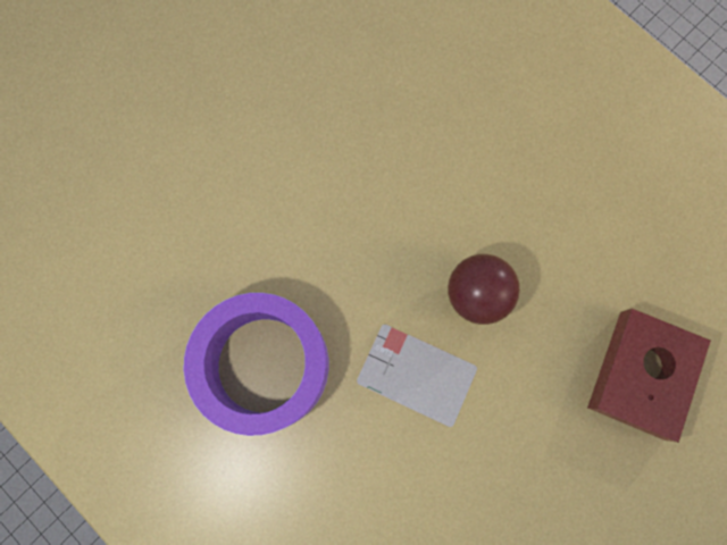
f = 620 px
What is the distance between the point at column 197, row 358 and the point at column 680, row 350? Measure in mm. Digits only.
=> 376
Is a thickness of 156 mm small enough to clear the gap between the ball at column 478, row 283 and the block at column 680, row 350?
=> no
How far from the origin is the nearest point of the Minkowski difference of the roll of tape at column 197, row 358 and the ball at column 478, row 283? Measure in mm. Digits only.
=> 105
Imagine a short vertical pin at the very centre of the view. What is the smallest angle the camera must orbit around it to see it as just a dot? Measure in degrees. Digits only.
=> 11
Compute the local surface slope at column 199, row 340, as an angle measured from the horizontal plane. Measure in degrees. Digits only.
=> 0
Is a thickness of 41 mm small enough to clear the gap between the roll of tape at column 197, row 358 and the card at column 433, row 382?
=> no
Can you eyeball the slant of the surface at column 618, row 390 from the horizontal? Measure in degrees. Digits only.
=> 0
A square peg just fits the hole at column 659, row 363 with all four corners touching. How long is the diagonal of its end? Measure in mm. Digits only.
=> 26
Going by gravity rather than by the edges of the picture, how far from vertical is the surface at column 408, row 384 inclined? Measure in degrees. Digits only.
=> 90
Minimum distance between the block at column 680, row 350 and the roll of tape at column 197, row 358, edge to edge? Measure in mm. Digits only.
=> 213
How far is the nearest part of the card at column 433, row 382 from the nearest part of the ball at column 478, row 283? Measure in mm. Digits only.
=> 34
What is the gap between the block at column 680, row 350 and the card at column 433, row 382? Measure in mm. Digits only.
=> 94
